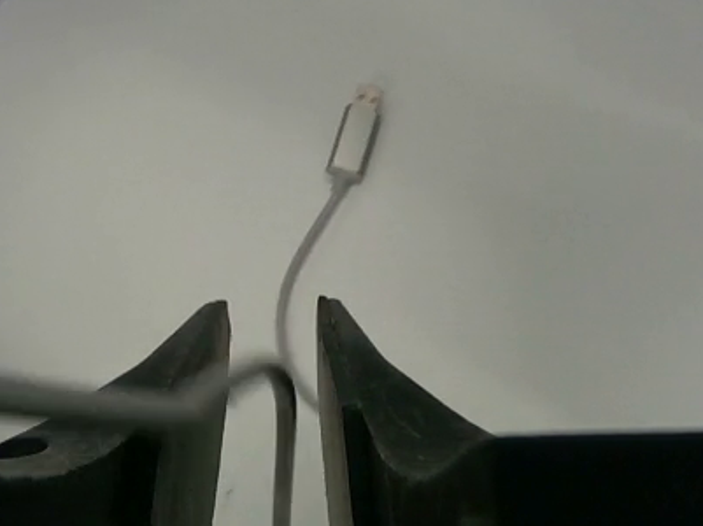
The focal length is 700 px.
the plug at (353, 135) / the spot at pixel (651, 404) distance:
17.3 cm
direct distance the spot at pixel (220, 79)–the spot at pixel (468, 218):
17.9 cm
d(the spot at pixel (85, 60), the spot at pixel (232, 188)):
18.4 cm
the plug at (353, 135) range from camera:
33.4 cm
